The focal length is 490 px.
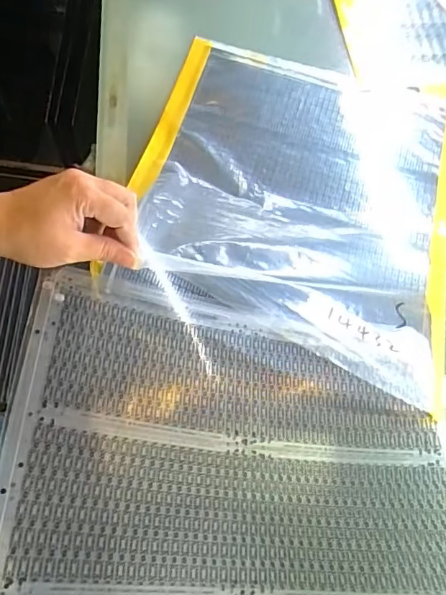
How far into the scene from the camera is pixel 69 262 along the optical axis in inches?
15.18

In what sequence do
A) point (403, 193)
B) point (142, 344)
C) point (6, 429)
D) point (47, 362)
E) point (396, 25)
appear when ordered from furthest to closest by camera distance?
point (396, 25), point (403, 193), point (142, 344), point (47, 362), point (6, 429)

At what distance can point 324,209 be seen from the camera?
588 mm

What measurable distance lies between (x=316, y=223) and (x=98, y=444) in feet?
1.15

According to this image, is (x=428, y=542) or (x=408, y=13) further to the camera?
(x=408, y=13)

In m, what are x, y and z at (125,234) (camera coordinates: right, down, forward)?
(-0.079, -0.051, 0.393)

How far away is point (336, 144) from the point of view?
62.5 centimetres

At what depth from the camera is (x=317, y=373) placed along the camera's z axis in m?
0.44

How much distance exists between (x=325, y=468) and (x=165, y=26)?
0.64 m

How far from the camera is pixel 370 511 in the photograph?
387 millimetres

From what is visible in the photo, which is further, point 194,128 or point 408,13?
point 408,13

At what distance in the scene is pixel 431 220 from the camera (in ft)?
1.93

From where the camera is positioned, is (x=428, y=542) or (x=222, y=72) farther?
(x=222, y=72)

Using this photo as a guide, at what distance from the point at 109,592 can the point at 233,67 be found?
617 millimetres

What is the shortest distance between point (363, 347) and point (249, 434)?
5.18 inches

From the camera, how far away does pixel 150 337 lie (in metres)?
0.40

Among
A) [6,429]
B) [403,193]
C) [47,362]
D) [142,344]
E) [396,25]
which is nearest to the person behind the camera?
[6,429]

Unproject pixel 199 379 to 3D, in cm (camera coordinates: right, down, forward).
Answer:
(-1.9, 6.7, 40.3)

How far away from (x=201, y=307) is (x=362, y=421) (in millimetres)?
172

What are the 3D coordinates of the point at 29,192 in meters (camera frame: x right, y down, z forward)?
(-0.145, -0.079, 0.366)

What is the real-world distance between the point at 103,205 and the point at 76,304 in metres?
0.08

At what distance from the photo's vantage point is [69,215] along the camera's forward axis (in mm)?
366

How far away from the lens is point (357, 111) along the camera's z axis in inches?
25.57
